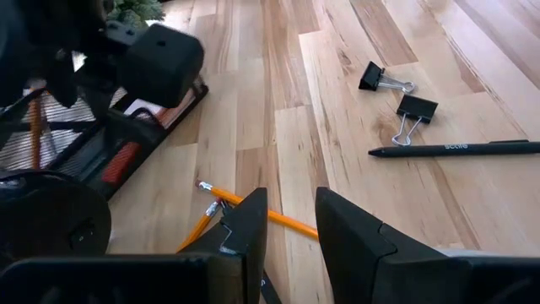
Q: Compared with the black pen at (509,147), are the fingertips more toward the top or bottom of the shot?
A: Bottom
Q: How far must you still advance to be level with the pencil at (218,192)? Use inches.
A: 5.2 in
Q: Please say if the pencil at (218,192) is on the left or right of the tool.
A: Left
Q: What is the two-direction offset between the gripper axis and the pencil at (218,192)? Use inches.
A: Left 2.4 in; down 2.6 in
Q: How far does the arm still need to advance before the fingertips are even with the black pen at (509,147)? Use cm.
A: 12.7 cm
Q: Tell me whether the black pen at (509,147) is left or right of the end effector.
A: Right
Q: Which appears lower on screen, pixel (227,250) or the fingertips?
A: Pixel (227,250)
